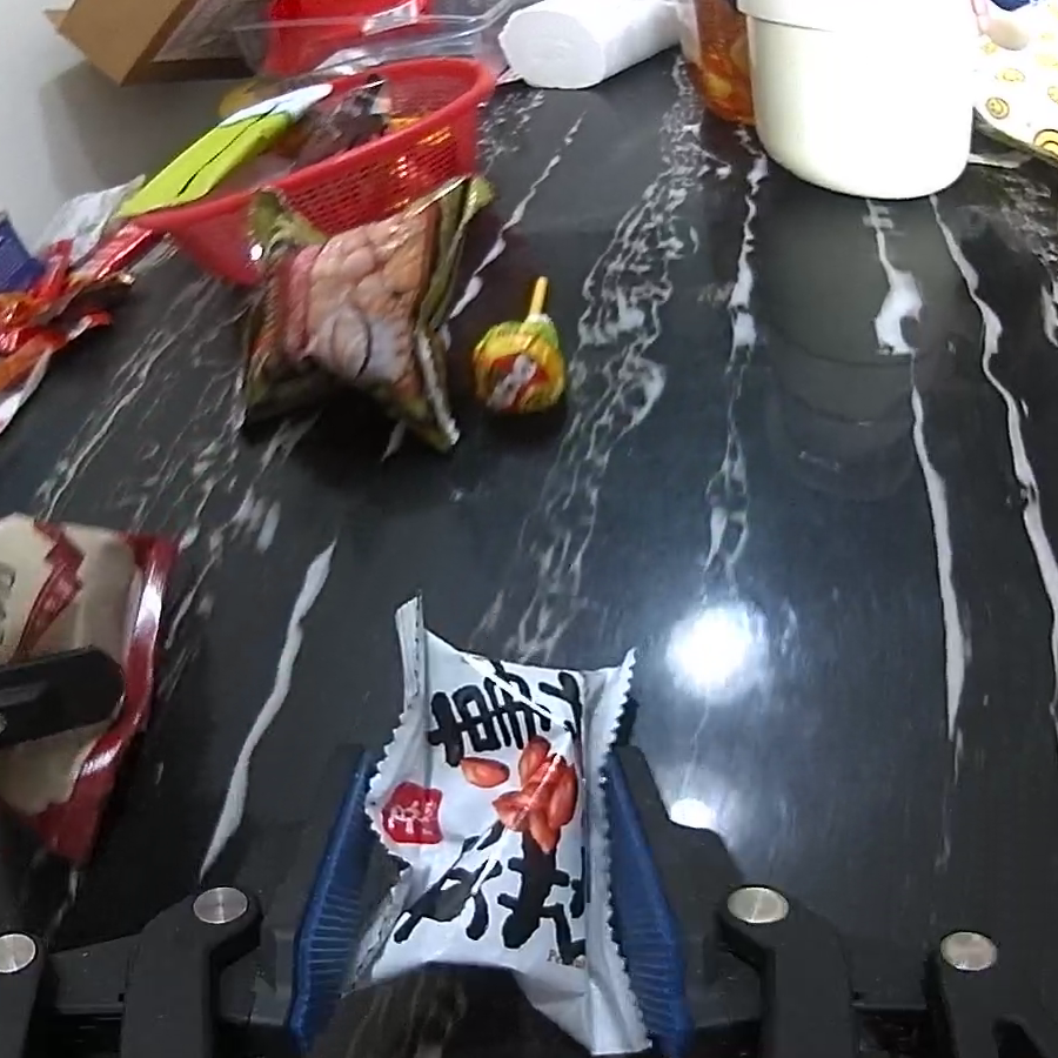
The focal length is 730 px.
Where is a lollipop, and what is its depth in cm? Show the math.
Position in the image: (521, 363)
Endpoints: (468, 360), (561, 340)
Span in pixels = sqrt((561 - 468)^2 + (360 - 340)^2) = 95 px
True span ≈ 2.6 cm
Distance from the camera = focal length * true span / span in pixels = 730 * 2.6 / 95 = 20.0 cm
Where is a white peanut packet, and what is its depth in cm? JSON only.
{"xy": [491, 834], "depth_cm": 10.2}
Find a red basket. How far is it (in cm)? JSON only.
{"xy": [386, 163], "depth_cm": 23.9}
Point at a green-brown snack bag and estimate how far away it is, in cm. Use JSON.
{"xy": [362, 316], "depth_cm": 18.3}
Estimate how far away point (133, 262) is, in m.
0.40
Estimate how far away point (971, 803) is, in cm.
11.2
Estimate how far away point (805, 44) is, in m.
0.19
